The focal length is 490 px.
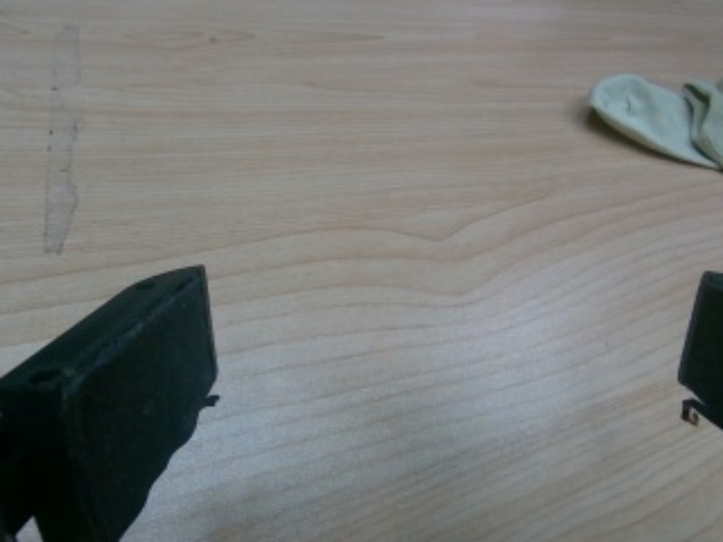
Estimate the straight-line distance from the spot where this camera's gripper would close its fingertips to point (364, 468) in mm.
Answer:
45

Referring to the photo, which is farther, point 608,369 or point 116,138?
point 116,138

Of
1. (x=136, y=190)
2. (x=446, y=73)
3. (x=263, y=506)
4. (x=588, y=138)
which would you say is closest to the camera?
(x=263, y=506)

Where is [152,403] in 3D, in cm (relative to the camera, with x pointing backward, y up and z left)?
(-7.2, -1.9, 3.0)

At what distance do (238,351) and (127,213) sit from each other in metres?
0.07

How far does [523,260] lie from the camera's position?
0.17 meters

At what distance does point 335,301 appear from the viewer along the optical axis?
150 mm

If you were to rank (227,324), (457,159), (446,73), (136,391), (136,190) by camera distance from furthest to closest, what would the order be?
1. (446,73)
2. (457,159)
3. (136,190)
4. (227,324)
5. (136,391)

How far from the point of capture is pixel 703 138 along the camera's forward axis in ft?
0.77

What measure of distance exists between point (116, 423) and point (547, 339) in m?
0.12

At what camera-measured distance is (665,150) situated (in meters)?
0.23

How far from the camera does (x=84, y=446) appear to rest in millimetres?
59

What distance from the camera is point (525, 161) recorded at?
0.22 m

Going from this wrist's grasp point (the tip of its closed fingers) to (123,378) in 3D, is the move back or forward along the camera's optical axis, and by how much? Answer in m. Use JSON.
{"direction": "back", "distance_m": 0.045}

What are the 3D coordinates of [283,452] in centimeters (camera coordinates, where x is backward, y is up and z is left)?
(-11.8, -4.3, 1.8)

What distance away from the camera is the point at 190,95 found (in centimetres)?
21.7

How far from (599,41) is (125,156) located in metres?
0.32

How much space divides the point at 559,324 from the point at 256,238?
10.3 centimetres

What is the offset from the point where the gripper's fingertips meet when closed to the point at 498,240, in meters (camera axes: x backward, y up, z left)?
(-0.067, 0.018, -0.031)

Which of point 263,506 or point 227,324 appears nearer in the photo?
point 263,506

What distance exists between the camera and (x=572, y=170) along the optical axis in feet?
0.71

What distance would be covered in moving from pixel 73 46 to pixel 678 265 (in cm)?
27.9

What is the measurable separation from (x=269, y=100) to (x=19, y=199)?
4.12 inches

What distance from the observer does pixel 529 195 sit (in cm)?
20.0

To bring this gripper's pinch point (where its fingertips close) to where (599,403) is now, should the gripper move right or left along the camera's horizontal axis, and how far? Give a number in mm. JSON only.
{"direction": "right", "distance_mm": 49}

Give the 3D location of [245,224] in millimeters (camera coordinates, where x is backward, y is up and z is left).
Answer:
(-168, 16, 39)
